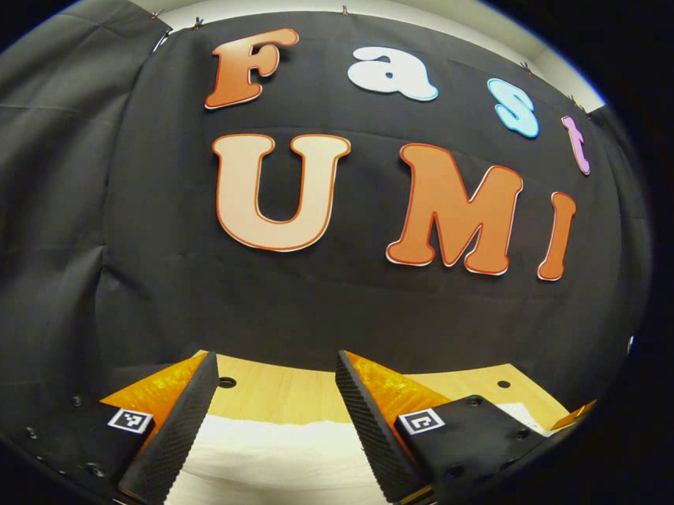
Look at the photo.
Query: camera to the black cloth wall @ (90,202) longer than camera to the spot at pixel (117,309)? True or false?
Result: False.
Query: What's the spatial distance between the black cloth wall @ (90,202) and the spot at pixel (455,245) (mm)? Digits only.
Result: 951
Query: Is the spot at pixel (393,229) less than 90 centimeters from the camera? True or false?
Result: True.
